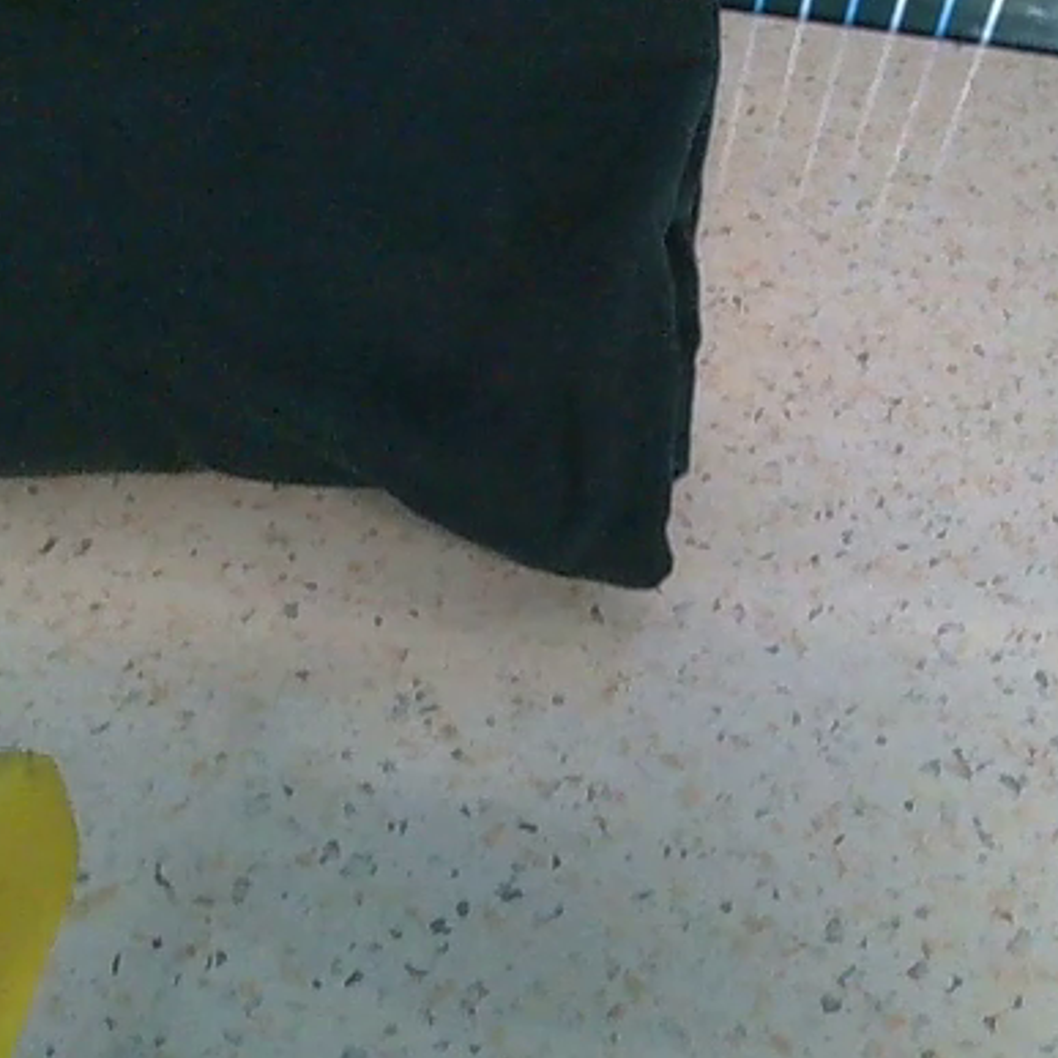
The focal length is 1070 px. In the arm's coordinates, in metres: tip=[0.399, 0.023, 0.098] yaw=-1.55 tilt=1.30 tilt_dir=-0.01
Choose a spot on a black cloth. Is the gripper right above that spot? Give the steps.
Black cloth: pixel (375, 170)
Where the gripper would land: below the image
Gap right in the image ~ -0.049 m
Gap up in the image ~ 0.190 m
Image right, in the arm's axes = (cos(yaw), sin(yaw)) = (cos(-1.55), sin(-1.55)) = (0.021, -1.000)
Image up, in the arm's axes = (-sin(yaw), cos(yaw)) = (1.000, 0.021)
Move = gap right * image right + gap up * image up = -0.049 * (0.021, -1.000) + 0.190 * (1.000, 0.021) = (0.189, 0.053) m
Target = tip + move = (0.399, 0.023) + (0.189, 0.053) = (0.588, 0.076) m
Length of the move = sqrt(0.189**2 + 0.053**2) = 0.196 m
Lined up (within 0.02 m)? 0.196 >= 0.02, so no
